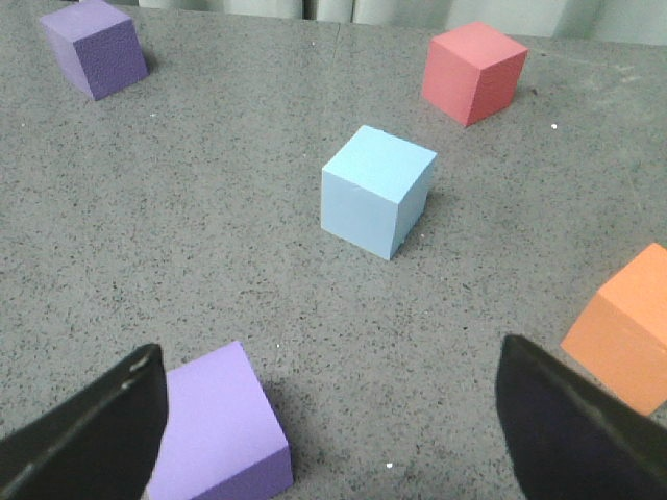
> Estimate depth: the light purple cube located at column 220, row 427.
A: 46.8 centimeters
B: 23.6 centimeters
B
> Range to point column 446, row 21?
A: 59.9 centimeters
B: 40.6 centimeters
A
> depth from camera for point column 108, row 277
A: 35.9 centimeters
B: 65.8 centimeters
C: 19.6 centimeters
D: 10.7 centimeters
A
